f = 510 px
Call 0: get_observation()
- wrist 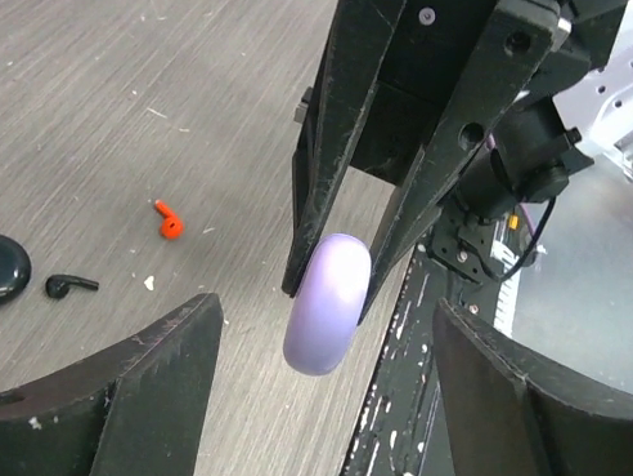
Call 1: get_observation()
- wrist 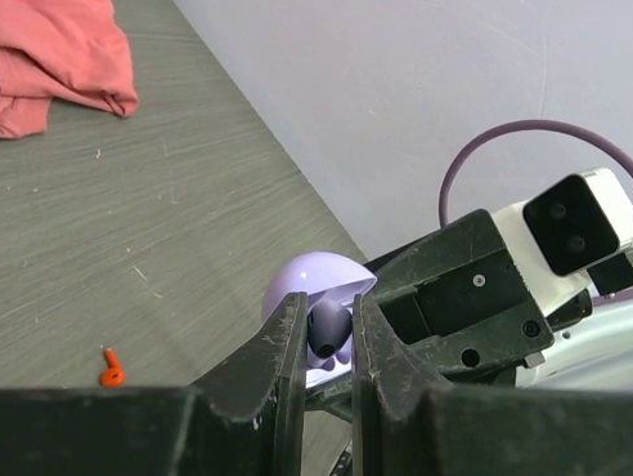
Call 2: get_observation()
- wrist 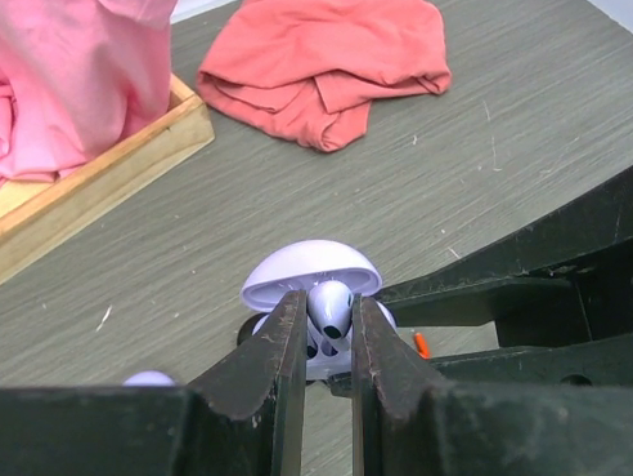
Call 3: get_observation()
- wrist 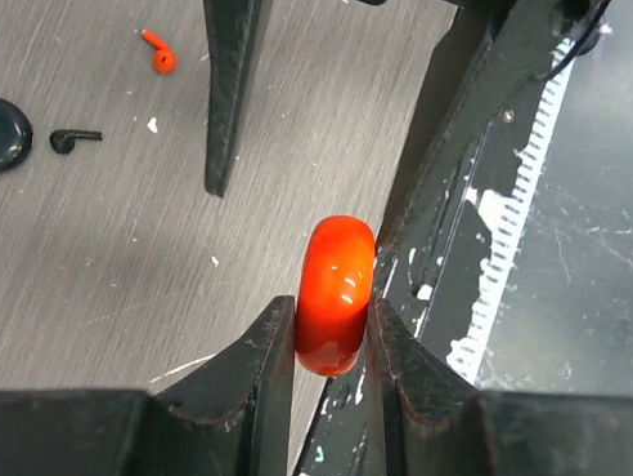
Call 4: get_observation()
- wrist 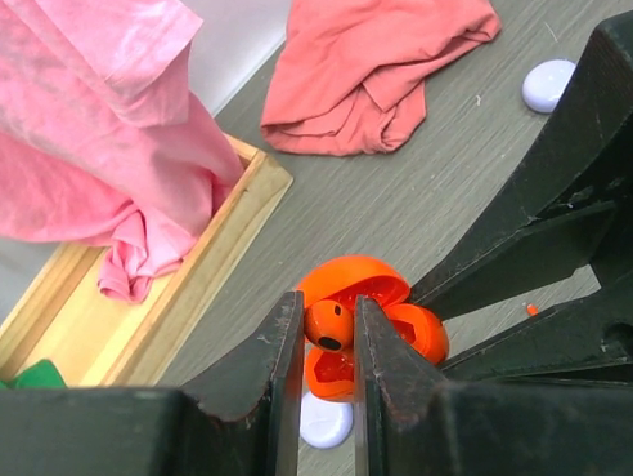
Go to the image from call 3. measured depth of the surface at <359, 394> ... 3.0 inches
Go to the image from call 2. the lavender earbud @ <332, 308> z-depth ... 5.2 inches
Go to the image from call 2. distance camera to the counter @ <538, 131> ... 20.7 inches
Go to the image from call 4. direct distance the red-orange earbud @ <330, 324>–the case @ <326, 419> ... 11.2 inches
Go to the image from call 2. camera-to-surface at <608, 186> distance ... 6.0 inches
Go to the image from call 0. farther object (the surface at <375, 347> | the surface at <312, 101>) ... the surface at <375, 347>
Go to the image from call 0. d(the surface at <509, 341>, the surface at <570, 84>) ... 9.2 inches
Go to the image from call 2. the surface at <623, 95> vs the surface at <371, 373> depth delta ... 18.2 inches
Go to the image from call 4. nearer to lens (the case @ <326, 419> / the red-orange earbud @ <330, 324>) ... the red-orange earbud
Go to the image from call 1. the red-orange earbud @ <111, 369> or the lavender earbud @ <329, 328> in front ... the lavender earbud
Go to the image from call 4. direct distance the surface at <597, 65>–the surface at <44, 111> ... 16.0 inches
